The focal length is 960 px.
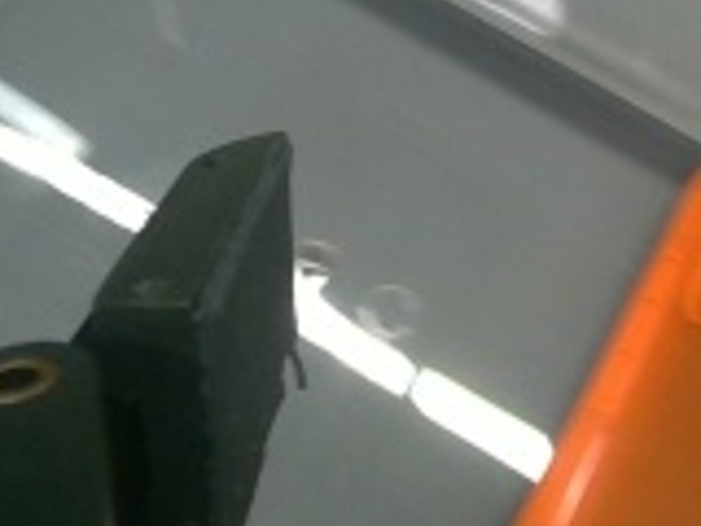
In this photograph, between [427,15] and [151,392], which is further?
[427,15]

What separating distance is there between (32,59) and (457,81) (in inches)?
4.31

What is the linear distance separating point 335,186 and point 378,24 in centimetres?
4.8

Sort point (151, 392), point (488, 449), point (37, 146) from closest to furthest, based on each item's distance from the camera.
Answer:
point (151, 392)
point (488, 449)
point (37, 146)

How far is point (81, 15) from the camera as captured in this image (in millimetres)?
253

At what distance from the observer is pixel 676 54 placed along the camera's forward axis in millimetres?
247

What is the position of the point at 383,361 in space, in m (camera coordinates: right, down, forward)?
(0.008, 0.022, 0.222)

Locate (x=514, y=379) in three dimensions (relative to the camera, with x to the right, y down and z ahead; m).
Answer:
(0.038, 0.026, 0.221)

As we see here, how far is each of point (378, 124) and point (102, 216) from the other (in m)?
0.07

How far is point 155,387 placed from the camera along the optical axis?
73 mm

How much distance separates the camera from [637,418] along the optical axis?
8.27 inches

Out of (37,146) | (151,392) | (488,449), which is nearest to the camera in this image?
(151,392)

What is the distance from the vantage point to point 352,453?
0.709ft

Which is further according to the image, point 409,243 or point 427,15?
point 427,15

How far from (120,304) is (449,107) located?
0.594 feet

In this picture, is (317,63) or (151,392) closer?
(151,392)

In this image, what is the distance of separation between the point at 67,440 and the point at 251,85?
19.0cm

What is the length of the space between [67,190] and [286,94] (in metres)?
0.06

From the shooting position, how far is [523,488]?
21.3 cm

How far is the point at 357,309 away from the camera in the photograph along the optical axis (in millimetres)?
226

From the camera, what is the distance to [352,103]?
244mm

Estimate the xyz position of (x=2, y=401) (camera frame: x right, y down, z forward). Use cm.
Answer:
(-2.3, 0.9, 6.9)

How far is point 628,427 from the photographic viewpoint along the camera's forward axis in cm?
21.0
